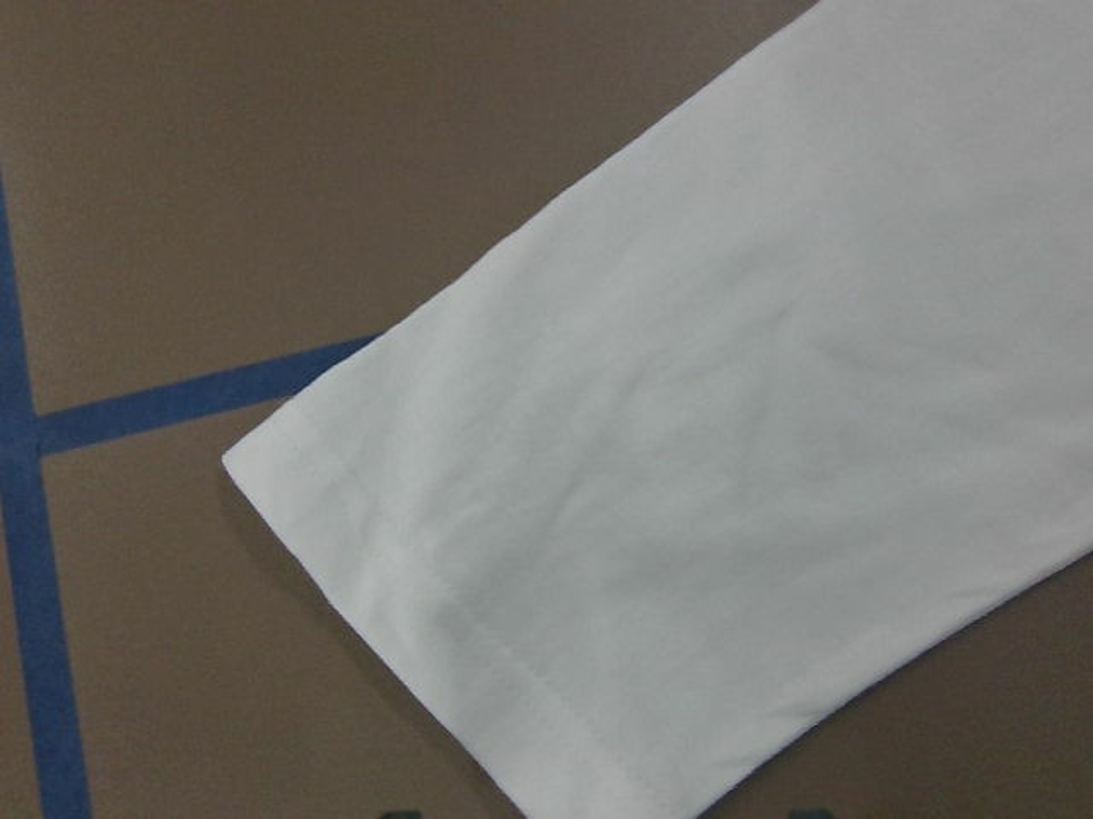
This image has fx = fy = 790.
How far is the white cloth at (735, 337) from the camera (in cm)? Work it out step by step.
Actual size ~ 14.1 cm
Edges: (605, 164), (954, 630)
Size in pixels = sqrt((954 - 605)**2 + (630 - 164)**2) = 582 px
Distance = focal length * actual size / size in pixels = 790 * 14.1 / 582 = 19.1 cm
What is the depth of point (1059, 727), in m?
0.180
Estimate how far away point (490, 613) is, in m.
0.179
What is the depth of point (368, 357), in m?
0.190
